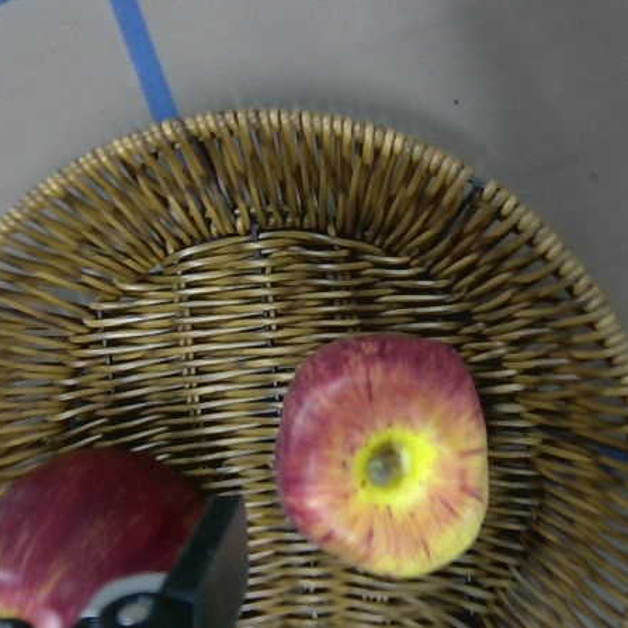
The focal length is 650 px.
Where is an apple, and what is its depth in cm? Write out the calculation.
Pixel: (381, 437)
Opposite edges: (377, 335), (385, 575)
Apparent size = √((385 - 377)² + (575 - 335)²) = 240 px
Actual size ≈ 6.8 cm
Distance from the camera = focal length · actual size / apparent size = 650 · 6.8 / 240 = 18.4 cm
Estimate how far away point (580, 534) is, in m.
0.223
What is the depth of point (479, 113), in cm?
23.1
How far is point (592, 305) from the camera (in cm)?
19.6
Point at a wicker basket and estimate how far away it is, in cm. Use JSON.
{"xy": [141, 308], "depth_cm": 23.9}
